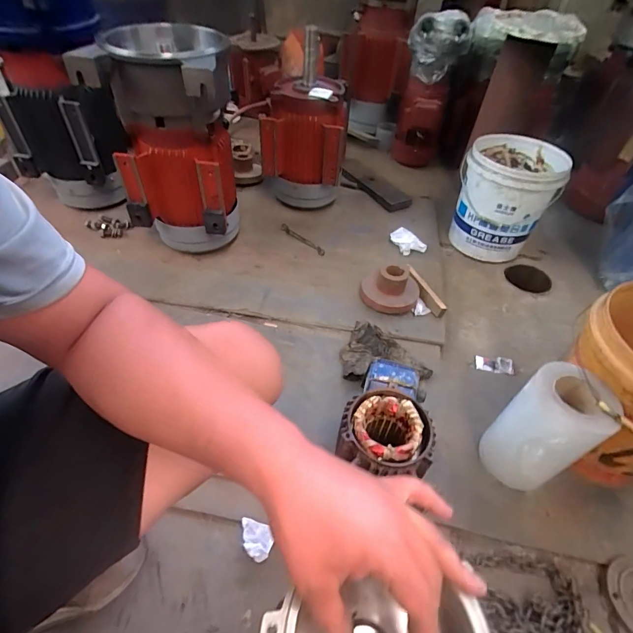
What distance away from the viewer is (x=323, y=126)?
1204 millimetres

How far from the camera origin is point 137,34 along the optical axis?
99.6 cm

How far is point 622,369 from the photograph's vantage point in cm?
62.5

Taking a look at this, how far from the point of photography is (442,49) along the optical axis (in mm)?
1310

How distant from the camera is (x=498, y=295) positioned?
116.7cm

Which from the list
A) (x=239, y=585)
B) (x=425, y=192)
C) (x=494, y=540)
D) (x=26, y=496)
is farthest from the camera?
(x=425, y=192)

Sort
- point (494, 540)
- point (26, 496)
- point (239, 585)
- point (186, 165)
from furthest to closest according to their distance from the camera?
point (186, 165) → point (494, 540) → point (239, 585) → point (26, 496)

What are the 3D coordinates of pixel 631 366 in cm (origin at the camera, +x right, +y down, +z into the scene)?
(50.3, 8.1, 61.5)

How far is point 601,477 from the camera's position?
2.555 ft

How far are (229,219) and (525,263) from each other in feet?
3.237

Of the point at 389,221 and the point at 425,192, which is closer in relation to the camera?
the point at 389,221

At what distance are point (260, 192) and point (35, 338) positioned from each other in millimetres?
1278

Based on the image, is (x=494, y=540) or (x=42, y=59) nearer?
(x=494, y=540)

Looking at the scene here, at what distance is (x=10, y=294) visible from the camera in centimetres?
27.8

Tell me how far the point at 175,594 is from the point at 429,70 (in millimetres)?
1640

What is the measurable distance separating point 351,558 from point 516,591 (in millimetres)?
597

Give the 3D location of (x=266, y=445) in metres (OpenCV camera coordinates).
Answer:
(-0.039, 0.100, 0.300)

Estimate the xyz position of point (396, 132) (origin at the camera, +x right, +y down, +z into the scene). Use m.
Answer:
(0.355, -0.818, 1.710)

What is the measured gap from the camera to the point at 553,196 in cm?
110.0

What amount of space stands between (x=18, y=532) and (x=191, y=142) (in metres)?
0.884

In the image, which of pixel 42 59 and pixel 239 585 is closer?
pixel 239 585

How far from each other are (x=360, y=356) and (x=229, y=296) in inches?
17.75

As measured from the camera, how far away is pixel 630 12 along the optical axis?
129.7cm
